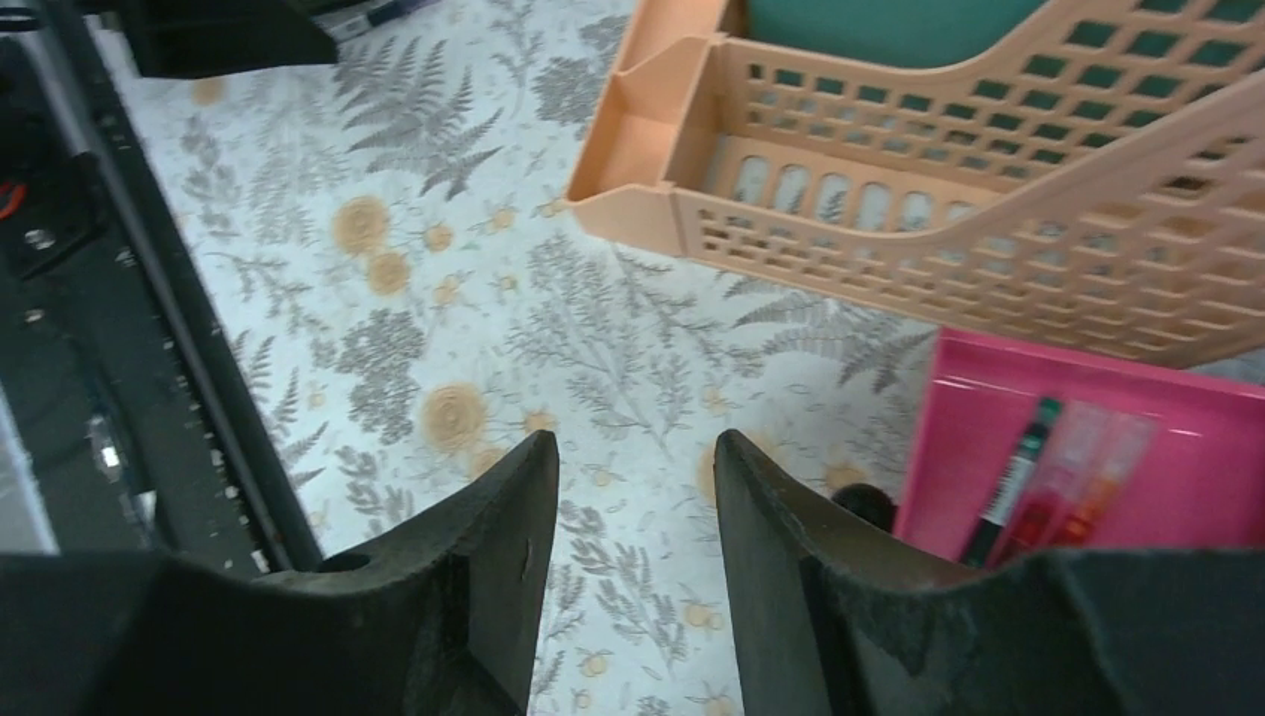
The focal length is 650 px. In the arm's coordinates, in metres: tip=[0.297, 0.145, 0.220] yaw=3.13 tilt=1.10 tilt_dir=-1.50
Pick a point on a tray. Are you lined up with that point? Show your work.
Tray: at (1194, 461)
Going straight down, the gripper lands at: (697, 481)
Error right in the picture ≈ 0.203 m
Error up in the picture ≈ 0.003 m
Picture right, in the arm's axes = (cos(yaw), sin(yaw)) = (cos(3.13), sin(3.13)) = (-1.000, 0.012)
Picture up, in the arm's axes = (-sin(yaw), cos(yaw)) = (-0.012, -1.000)
Move = error right × picture right + error up × picture up = 0.203 × (-1.000, 0.012) + 0.003 × (-0.012, -1.000) = (-0.203, -0.001) m
Goal = tip + move = (0.297, 0.145) + (-0.203, -0.001) = (0.094, 0.144) m
Distance to move = √((-0.203)² + (-0.001)²) = 0.203 m
Lined up (within 0.02 m)? 0.203 ≥ 0.02, so no
